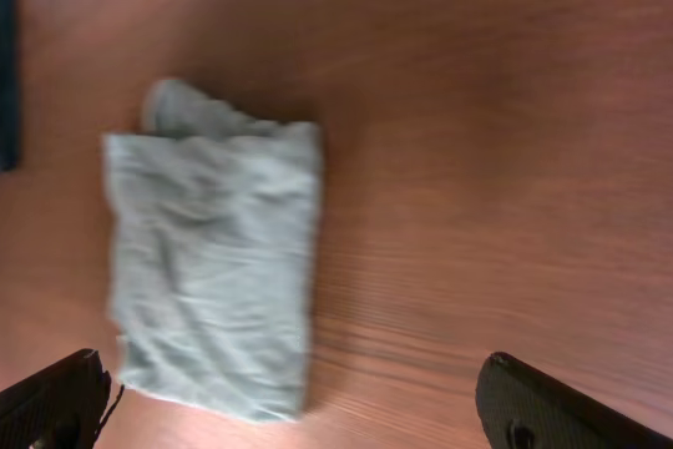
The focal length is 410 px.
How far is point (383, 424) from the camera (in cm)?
22.9
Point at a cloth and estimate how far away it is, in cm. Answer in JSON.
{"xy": [213, 181], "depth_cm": 24.9}
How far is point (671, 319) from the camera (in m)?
0.152
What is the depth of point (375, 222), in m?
0.227
